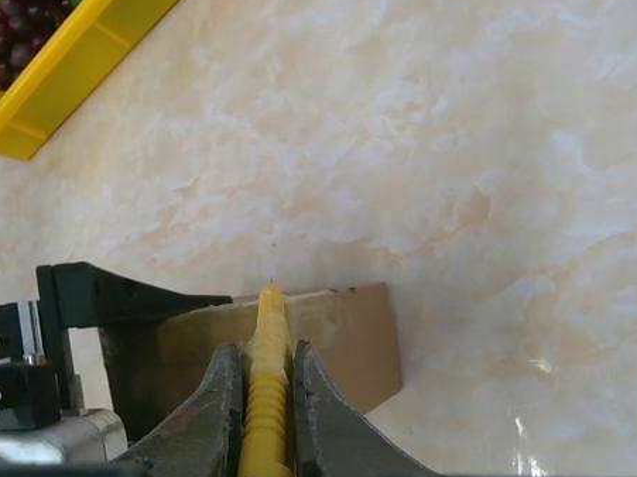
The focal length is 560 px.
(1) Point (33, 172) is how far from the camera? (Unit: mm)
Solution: 528 mm
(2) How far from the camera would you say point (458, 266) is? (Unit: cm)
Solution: 29.8 cm
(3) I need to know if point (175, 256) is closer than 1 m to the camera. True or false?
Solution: True
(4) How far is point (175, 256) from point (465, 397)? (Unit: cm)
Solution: 23.1 cm
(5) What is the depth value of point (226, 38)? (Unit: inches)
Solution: 16.8 in
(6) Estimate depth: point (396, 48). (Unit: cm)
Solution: 34.8 cm
